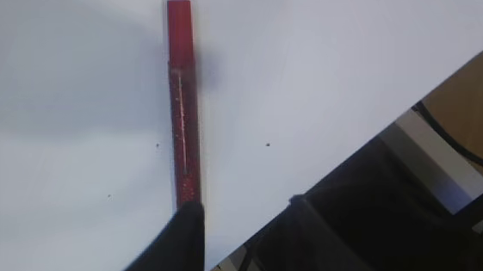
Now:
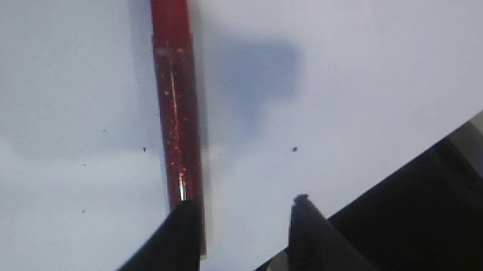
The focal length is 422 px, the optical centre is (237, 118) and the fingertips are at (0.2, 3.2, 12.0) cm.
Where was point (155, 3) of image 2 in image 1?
[172, 38]
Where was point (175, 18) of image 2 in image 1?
[184, 49]
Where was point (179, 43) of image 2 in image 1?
[187, 65]
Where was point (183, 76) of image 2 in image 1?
[189, 90]
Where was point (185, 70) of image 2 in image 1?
[190, 85]
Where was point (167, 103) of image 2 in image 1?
[177, 106]
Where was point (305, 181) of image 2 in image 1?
[277, 170]
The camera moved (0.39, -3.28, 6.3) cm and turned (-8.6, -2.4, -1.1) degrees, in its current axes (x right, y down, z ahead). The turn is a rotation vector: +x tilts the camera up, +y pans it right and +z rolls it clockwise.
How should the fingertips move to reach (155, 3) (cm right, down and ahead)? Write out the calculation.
Same point in image 1: (172, 38)
Lens distortion: small
Corrected for the turn = (172, 38) rotated by (8.6, 2.4, 1.1) degrees = (190, -31)
Disparity in x = 190 − 155 = 35 px
Pixels from centre = 190 − 237 = -47 px
Depth = (focal length × move right − pixels from centre × move ahead) / disparity = (422 × 0.39 − (-47) × 6.3) / 35 = (164.58 − (-296.1)) / 35 = 460.68 / 35 = 13.2 cm
Right of the camera = (x − centre x) × depth / focal length = (155 − 237) × 13.2 / 422 = -2.6 cm
Down from the camera = (y − centre y) × depth / focal length = (3 − 118) × 13.2 / 422 = -3.6 cm
From the fingertips = (right, down, depth) − fingertips = (-2.6, -3.6, 13.2) − (0.2, 3.2, 12.0) = (-2.8, -6.8, 1.2) cm
If I closed now, would that point be between the fingertips? no
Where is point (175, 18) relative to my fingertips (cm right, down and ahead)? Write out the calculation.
Same point in image 1: (184, 49)
Lens distortion: small
Corrected for the turn = (184, 49) rotated by (8.6, 2.4, 1.1) degrees = (202, -19)
Disparity in y = -19 − 18 = -37 px
Pixels from centre = -19 − 118 = -137 px
Depth = (focal length × move down − pixels from centre × move ahead) / disparity = (422 × (-3.28) − (-137) × 6.3) / (-37) = (-1384.16 − (-863.1)) / (-37) = -521.06 / (-37) = 14.1 cm
Right of the camera = (x − centre x) × depth / focal length = (175 − 237) × 14.1 / 422 = -2.1 cm
Down from the camera = (y − centre y) × depth / focal length = (18 − 118) × 14.1 / 422 = -3.3 cm
From the fingertips = (right, down, depth) − fingertips = (-2.1, -3.3, 14.1) − (0.2, 3.2, 12.0) = (-2.3, -6.5, 2.1) cm
If I closed now, would that point be between the fingertips? no
